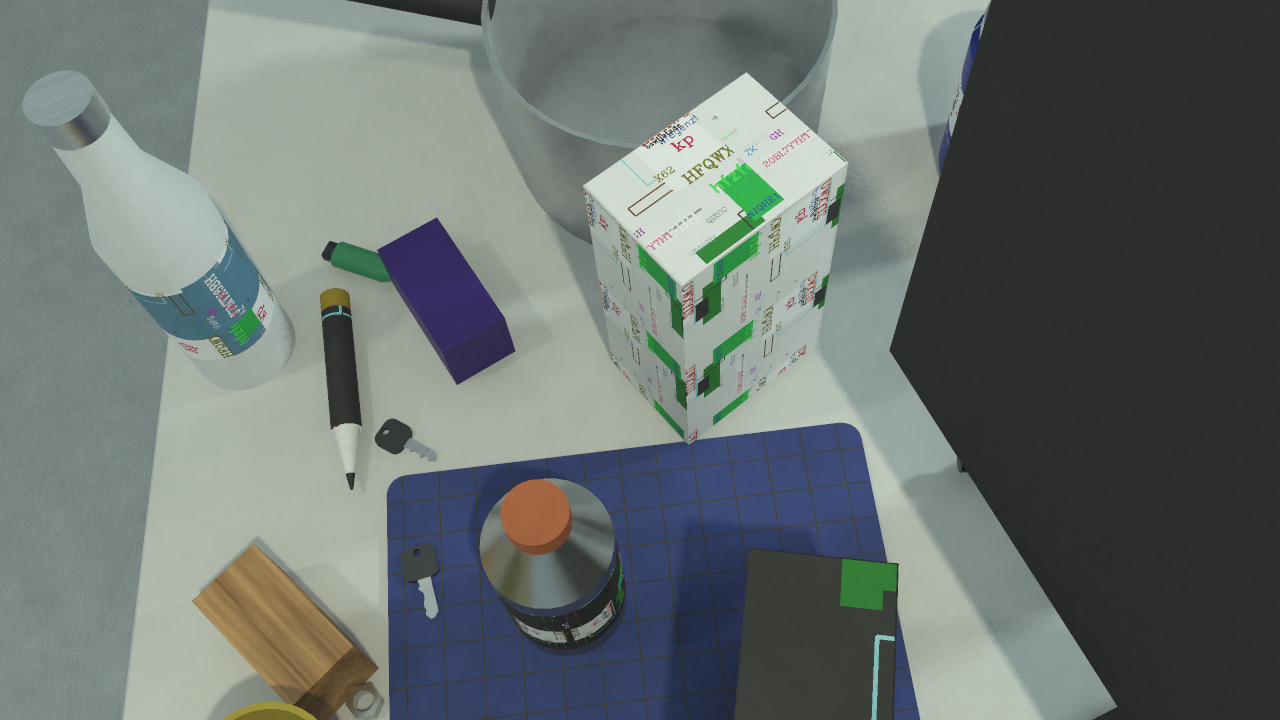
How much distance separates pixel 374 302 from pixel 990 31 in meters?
0.466

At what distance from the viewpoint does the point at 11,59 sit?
71.82 inches

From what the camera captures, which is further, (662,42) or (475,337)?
(662,42)

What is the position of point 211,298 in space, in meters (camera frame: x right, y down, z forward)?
(-0.223, -0.032, 0.620)

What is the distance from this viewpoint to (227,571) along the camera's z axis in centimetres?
60.0

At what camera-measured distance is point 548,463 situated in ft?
2.195

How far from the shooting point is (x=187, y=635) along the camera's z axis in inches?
25.15

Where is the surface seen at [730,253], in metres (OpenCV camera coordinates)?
(0.039, -0.046, 0.520)

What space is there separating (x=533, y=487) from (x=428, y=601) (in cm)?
15.3

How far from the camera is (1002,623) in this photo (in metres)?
0.618

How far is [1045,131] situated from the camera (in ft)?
1.113

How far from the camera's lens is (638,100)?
77.8cm

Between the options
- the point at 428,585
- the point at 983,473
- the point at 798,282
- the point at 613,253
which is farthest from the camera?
the point at 428,585

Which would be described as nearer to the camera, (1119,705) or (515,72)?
(1119,705)

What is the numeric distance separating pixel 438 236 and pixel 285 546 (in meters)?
0.195

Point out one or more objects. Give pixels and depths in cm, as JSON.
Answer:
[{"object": "bottle", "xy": [555, 565], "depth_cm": 52.5}]

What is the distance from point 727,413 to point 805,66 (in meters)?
0.238

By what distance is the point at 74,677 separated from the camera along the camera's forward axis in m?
1.390
